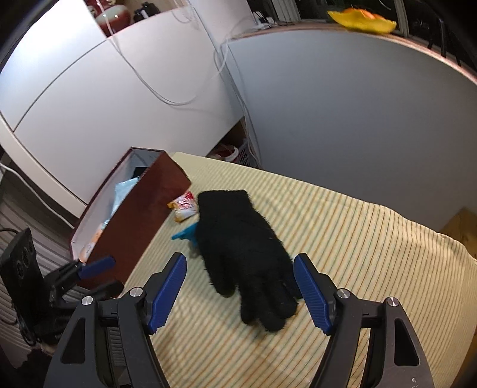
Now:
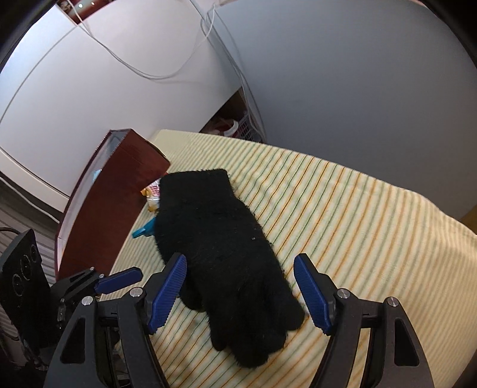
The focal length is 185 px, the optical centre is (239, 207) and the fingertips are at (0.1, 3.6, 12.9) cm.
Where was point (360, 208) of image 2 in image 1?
[341, 218]
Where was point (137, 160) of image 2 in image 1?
[165, 177]
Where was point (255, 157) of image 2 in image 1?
[265, 182]
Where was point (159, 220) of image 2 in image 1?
[198, 226]
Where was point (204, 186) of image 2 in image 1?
[232, 202]
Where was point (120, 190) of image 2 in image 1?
[147, 202]
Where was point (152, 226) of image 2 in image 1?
[192, 231]
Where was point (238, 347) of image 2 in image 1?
[264, 316]
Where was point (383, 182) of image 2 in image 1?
[358, 200]
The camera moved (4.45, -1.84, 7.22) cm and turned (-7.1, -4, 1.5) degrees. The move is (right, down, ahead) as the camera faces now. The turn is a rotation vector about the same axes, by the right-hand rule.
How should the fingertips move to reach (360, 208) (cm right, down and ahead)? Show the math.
Same point in image 1: (341, 218)
Lens distortion: too large to triangulate
Estimated depth: about 14.6 cm
Right of the camera: about 11.3 cm
Down from the camera: about 0.1 cm
Offset = (right, down, depth) - fingertips = (11.3, 0.1, 14.6) - (0.1, 3.6, 12.9) = (11.2, -3.5, 1.7) cm
Between the fingers? no
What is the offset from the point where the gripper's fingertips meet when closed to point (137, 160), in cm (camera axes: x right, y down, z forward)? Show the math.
Same point in image 1: (165, 177)
Lens distortion: too large to triangulate
Estimated depth: about 25.4 cm
Right of the camera: about -16.2 cm
Down from the camera: about -7.5 cm
Offset = (right, down, depth) - fingertips = (-16.2, -7.5, 25.4) - (0.1, 3.6, 12.9) = (-16.3, -11.1, 12.5) cm
Between the fingers? no
